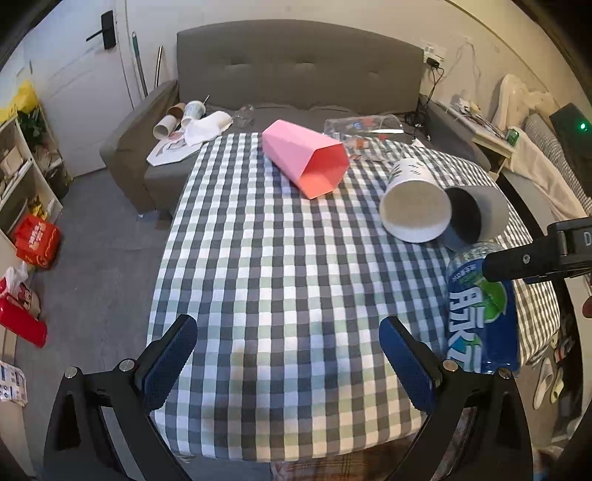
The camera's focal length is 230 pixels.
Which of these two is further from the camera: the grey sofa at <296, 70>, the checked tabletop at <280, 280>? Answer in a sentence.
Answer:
The grey sofa is the more distant one.
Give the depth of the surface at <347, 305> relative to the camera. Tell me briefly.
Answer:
Around 6.7 in.
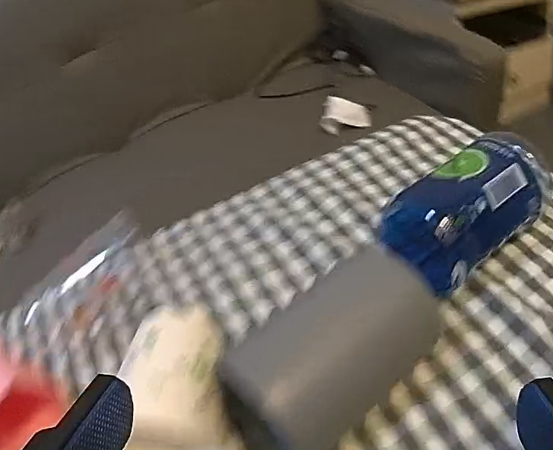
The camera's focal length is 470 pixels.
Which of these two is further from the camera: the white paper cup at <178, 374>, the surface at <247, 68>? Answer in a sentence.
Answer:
The surface at <247, 68> is the more distant one.
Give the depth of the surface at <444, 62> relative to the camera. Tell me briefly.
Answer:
Around 31.6 in.
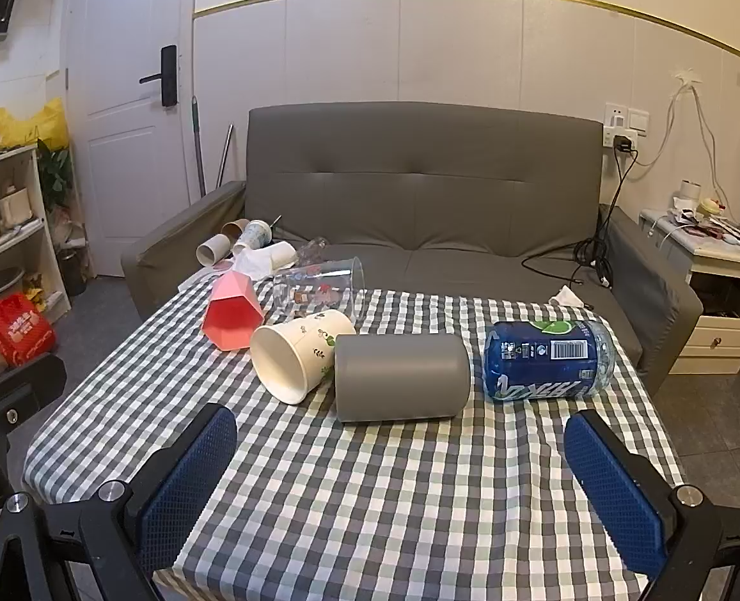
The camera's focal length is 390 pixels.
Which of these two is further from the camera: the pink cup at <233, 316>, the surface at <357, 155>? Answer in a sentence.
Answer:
The surface at <357, 155> is the more distant one.
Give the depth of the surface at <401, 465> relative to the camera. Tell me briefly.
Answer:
Around 10.8 in.
